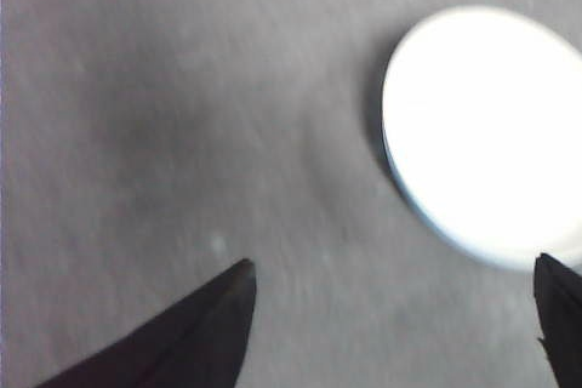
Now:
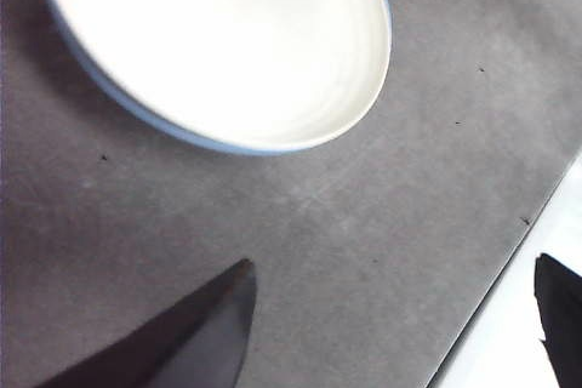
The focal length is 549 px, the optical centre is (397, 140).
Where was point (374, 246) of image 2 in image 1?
out of view
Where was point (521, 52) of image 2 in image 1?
out of view
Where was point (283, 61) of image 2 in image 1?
[530, 181]
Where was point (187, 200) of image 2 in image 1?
[409, 299]
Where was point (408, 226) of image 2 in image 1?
out of view
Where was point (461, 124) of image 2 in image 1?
out of view
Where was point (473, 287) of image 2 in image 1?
out of view
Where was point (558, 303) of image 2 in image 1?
on the gripper
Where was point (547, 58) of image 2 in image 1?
out of view
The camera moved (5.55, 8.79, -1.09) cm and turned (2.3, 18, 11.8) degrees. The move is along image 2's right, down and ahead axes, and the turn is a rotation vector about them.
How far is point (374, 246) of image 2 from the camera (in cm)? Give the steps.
Same point in image 1: out of view, so can't triangulate
Depth by eye ≈ 40.4 cm
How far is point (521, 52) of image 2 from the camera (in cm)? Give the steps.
Same point in image 1: out of view, so can't triangulate
Depth by eye ≈ 59.7 cm
